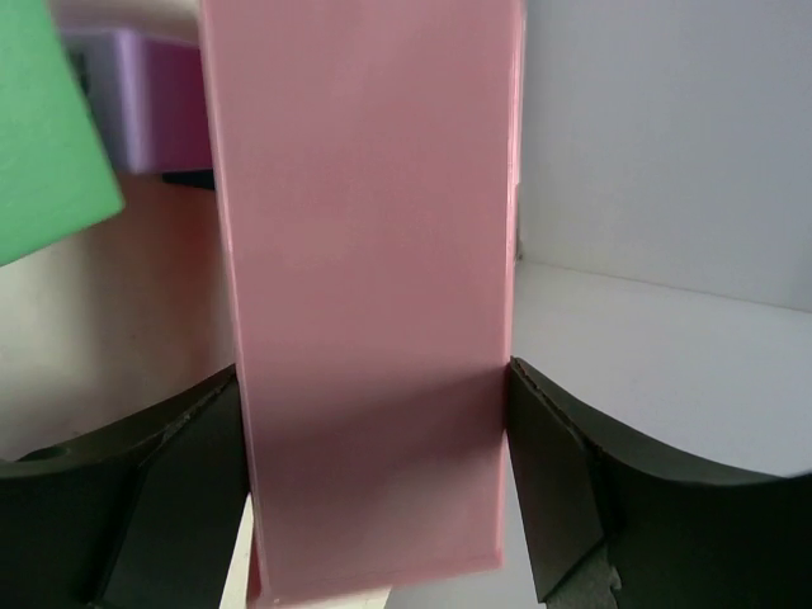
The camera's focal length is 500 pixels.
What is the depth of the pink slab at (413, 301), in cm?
12.0
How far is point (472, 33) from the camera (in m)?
0.103
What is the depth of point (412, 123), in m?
0.106
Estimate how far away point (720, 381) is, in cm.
56.6
